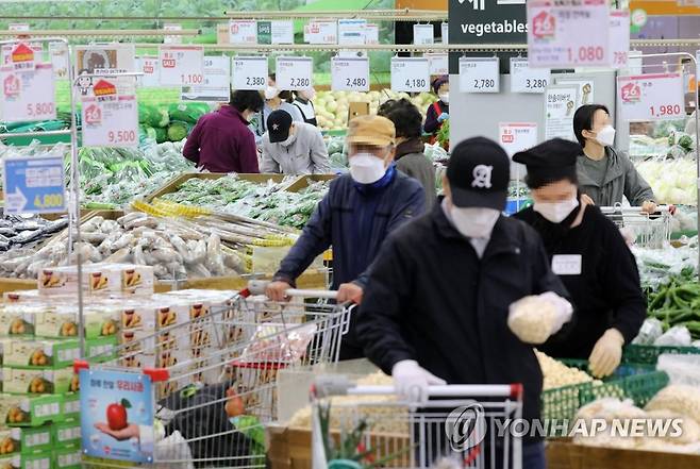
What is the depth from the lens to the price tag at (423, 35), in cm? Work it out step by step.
Edge pixels: (413, 34), (434, 34)
Real span across the view ≈ 27.8 cm
Span in pixels = 434 - 413 = 21 px
Focal length ≈ 1340 px
Depth = focal length × real span / span in pixels = 1340 × 27.8 / 21 = 1773.9 cm
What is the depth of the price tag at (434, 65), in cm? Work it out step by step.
Edge pixels: (424, 55), (447, 55)
Real span across the view ≈ 27.9 cm
Span in pixels = 447 - 424 = 23 px
Depth = focal length × real span / span in pixels = 1340 × 27.9 / 23 = 1625.5 cm
